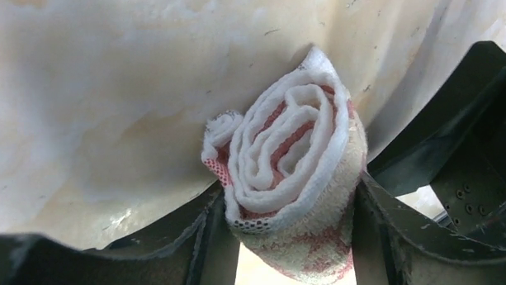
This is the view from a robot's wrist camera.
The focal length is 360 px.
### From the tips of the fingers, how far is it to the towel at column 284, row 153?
3 cm

